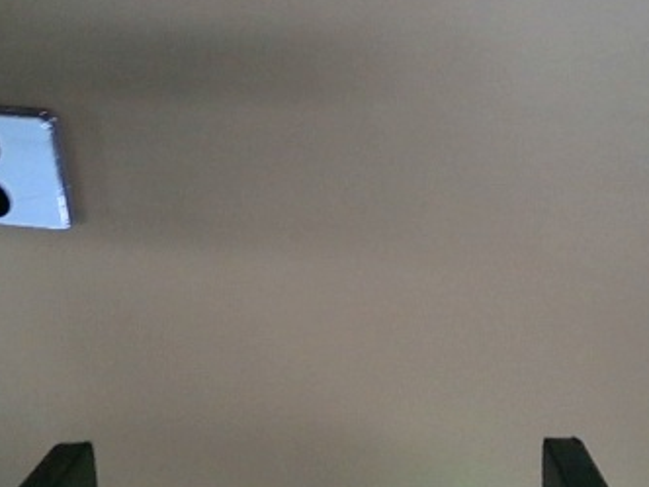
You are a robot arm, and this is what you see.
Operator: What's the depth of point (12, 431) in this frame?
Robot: 69 centimeters
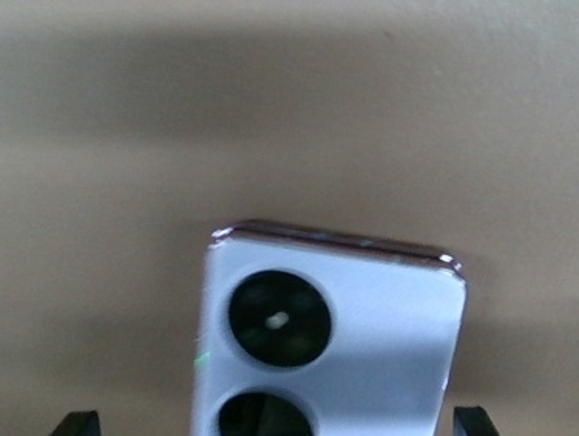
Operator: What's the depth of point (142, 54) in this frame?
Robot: 17 centimeters
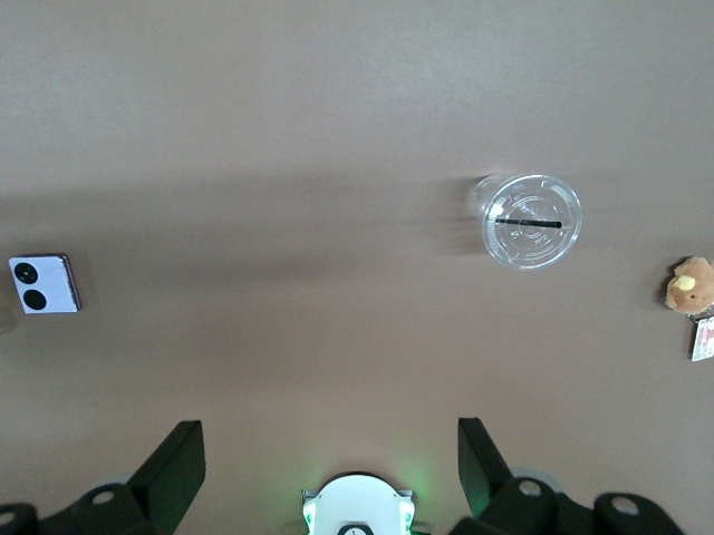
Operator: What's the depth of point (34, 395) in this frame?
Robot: 68 centimeters
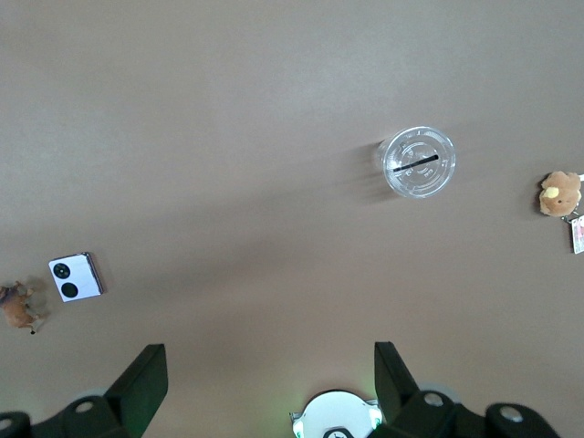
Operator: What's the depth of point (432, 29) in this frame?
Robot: 56 centimeters
